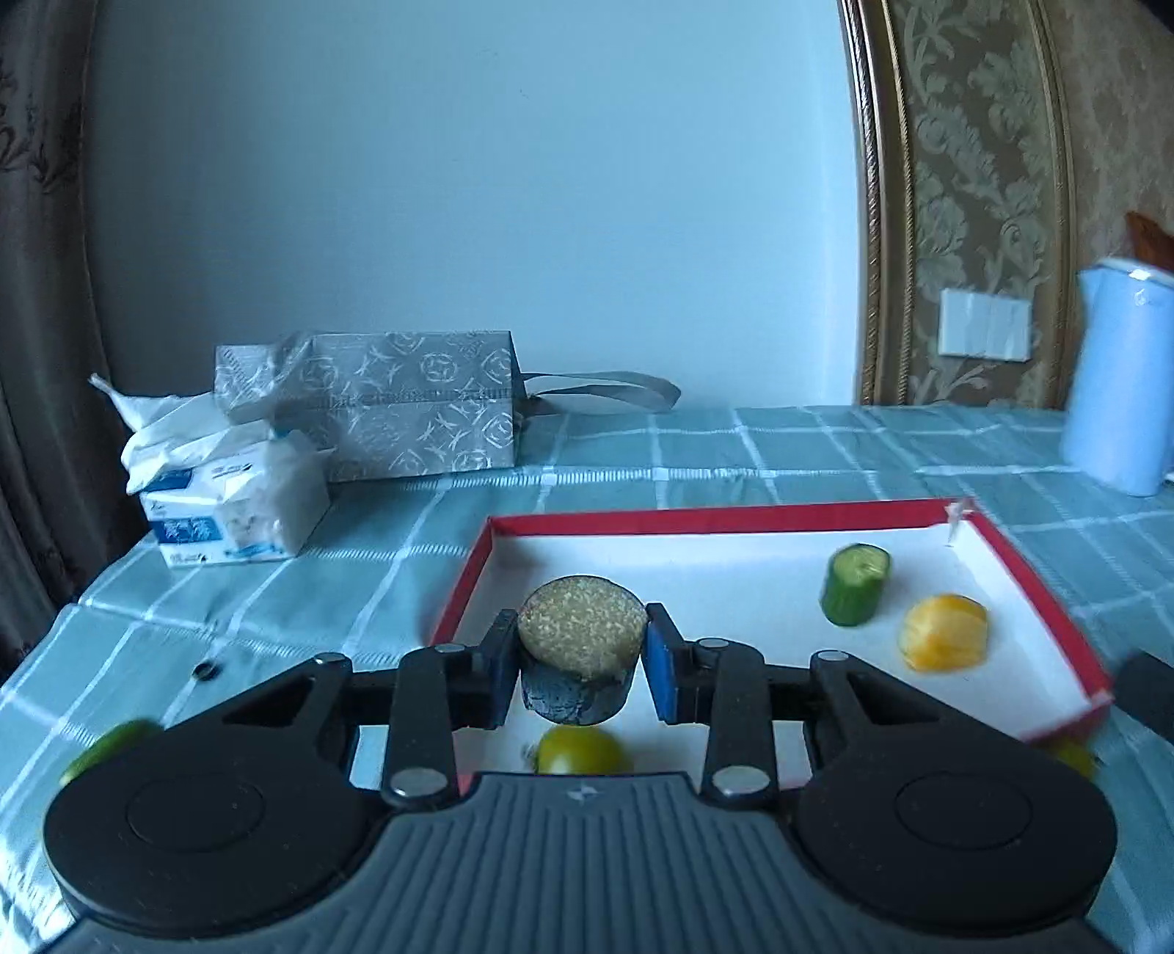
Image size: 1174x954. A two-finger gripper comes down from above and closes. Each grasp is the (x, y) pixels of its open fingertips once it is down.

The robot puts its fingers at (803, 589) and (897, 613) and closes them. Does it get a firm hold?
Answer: Yes

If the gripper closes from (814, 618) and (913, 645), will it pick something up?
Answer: No

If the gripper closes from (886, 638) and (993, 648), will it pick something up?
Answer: Yes

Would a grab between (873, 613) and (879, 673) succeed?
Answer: No

